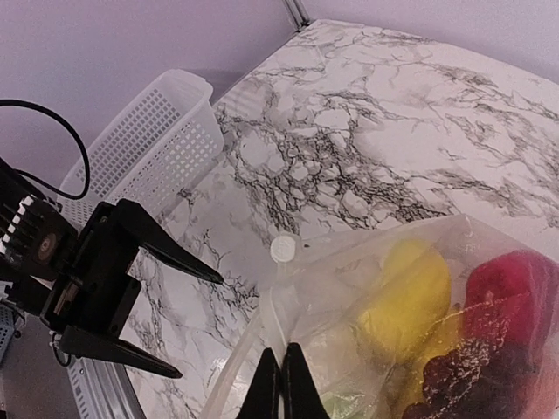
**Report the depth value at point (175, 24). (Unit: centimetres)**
51.7

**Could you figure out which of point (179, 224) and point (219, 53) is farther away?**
point (219, 53)

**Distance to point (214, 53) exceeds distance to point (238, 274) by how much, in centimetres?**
25.0

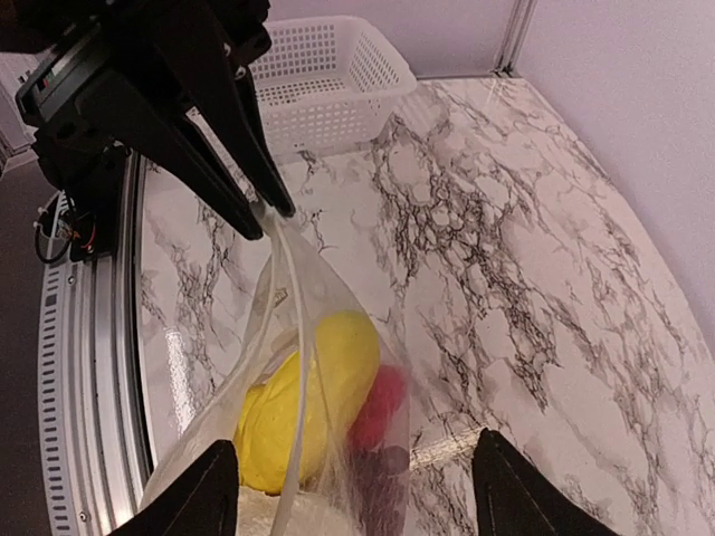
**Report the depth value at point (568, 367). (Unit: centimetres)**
36.6

